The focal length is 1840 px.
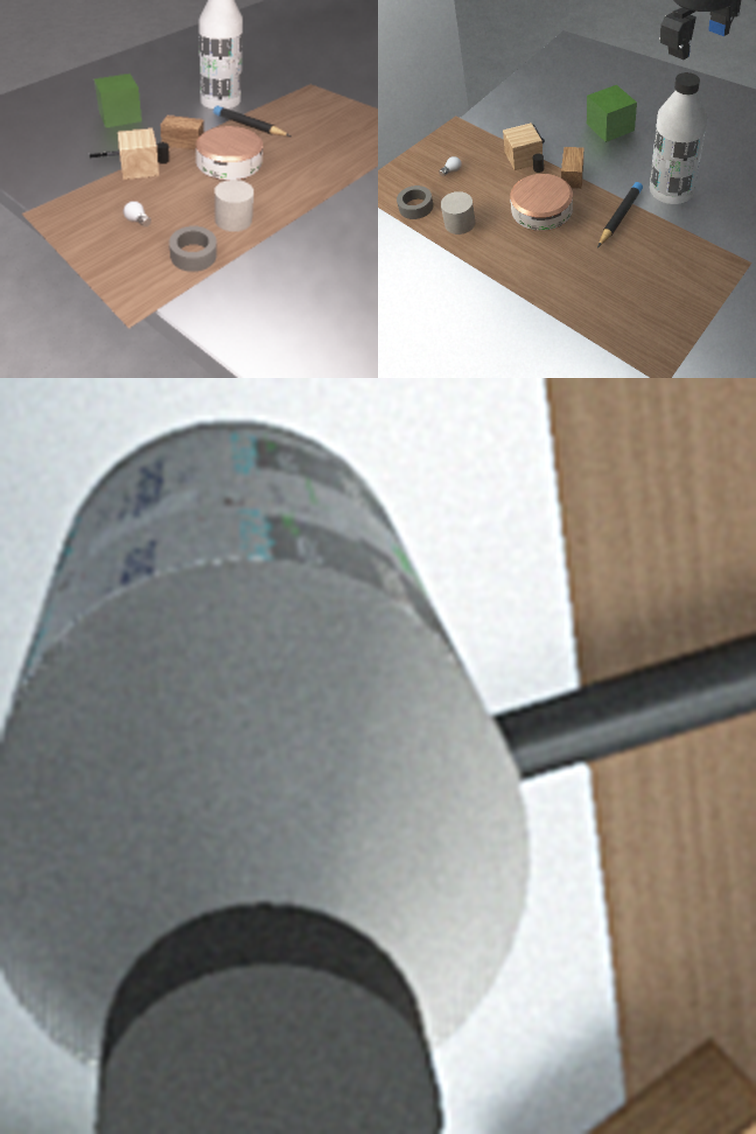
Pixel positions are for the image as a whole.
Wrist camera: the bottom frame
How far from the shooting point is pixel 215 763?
0.603ft

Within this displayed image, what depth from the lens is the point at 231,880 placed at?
0.173 meters

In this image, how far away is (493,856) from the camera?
0.662 ft

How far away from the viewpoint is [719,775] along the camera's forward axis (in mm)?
354

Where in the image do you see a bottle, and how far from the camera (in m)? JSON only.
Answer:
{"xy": [246, 813], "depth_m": 0.179}

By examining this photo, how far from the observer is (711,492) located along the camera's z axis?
33.6 cm
